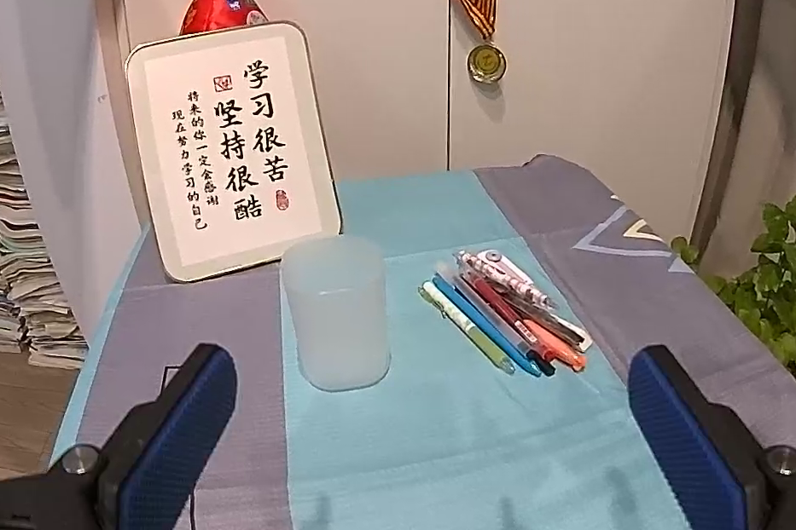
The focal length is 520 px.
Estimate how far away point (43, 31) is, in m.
0.602
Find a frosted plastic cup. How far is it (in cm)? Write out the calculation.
Location: (351, 344)
Opposite edges: (328, 238), (350, 389)
Size in pixels = √((350 − 328)² + (389 − 238)²) = 153 px
True size ≈ 11.1 cm
Distance = focal length × true size / size in pixels = 520 × 11.1 / 153 = 37.7 cm
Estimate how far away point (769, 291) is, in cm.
56.6
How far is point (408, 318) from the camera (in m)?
0.440
